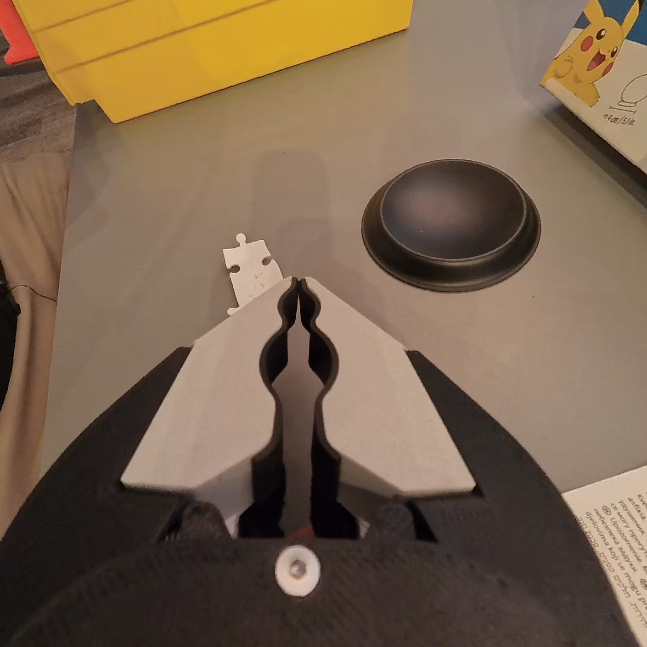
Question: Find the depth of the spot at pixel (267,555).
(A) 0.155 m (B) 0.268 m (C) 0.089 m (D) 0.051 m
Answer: D

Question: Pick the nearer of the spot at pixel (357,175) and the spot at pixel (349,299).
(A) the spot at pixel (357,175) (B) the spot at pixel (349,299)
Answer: B

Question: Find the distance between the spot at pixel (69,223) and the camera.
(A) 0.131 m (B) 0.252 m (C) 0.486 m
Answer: B

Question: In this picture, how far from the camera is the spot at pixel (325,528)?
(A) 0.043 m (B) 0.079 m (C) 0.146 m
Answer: C

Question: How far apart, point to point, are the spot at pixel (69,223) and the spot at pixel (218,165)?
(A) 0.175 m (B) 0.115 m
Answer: B

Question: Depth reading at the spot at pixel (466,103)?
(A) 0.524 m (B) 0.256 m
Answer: B

